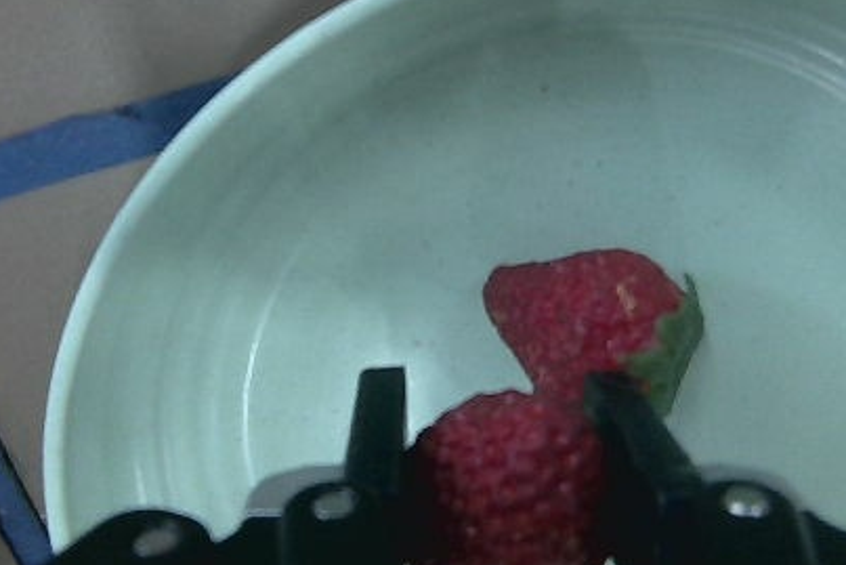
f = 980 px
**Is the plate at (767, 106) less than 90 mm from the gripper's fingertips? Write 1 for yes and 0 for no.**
1

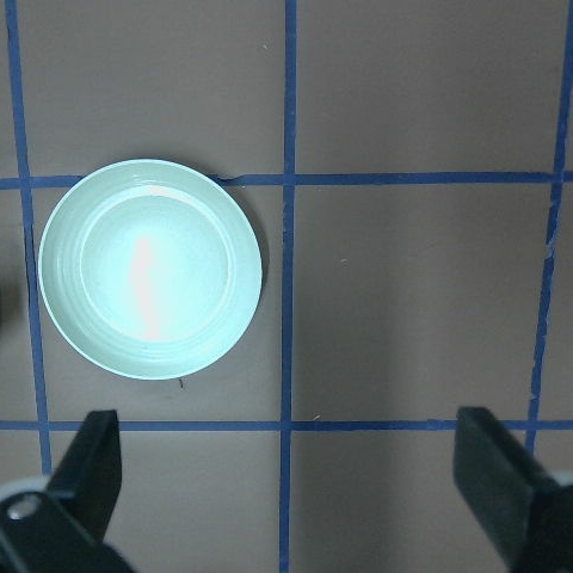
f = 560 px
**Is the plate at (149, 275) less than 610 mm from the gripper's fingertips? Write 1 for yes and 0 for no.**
1

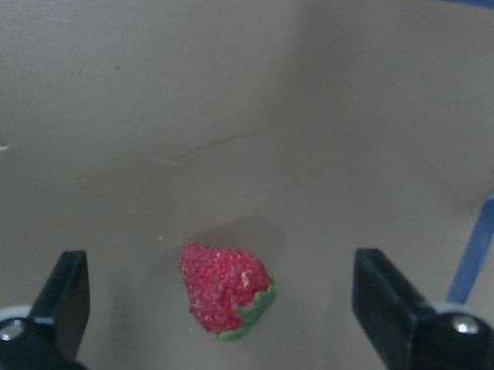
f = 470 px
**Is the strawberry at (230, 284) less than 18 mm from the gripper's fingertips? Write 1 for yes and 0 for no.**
1

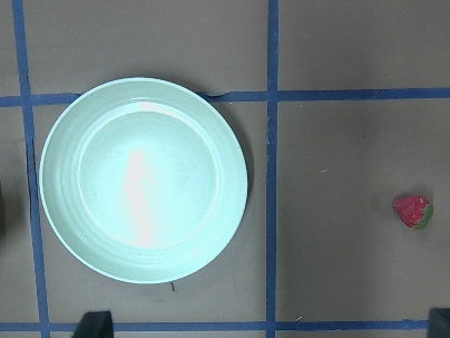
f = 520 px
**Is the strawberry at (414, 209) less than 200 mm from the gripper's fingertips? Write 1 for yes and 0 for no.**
0

